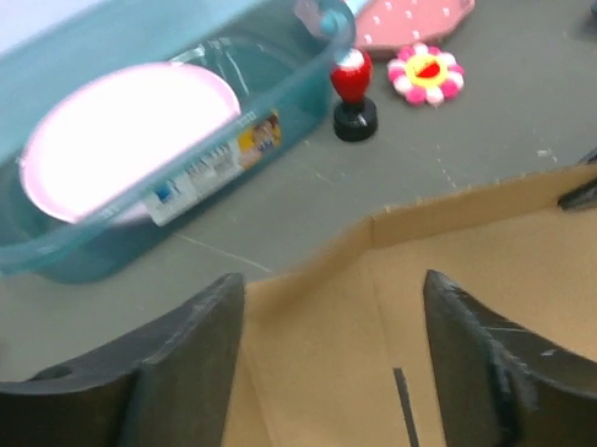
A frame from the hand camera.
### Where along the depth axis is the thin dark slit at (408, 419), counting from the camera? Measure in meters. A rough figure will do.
Somewhere near 0.22 m.

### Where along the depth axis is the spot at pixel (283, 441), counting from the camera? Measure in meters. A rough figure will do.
Somewhere near 0.21 m.

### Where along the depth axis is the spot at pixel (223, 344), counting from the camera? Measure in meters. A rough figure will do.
Somewhere near 0.13 m.

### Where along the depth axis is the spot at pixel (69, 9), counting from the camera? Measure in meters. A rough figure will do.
Somewhere near 0.48 m.

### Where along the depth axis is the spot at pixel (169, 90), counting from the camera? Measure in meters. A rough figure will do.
Somewhere near 0.48 m.

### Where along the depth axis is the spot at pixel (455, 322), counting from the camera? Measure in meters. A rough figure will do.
Somewhere near 0.11 m.

